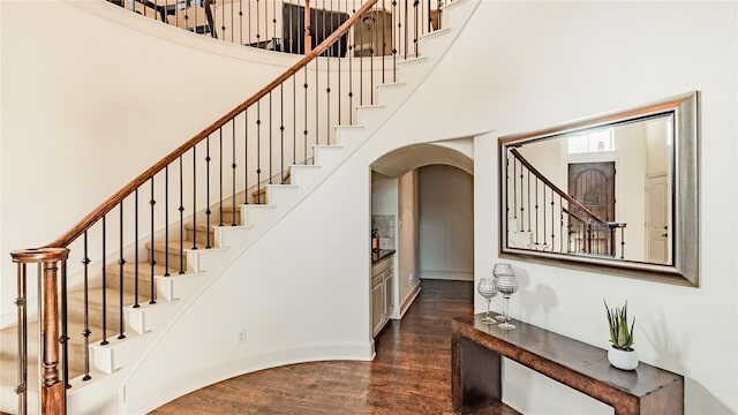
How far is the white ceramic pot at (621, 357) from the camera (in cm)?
166.6
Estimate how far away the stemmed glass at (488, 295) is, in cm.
239.5
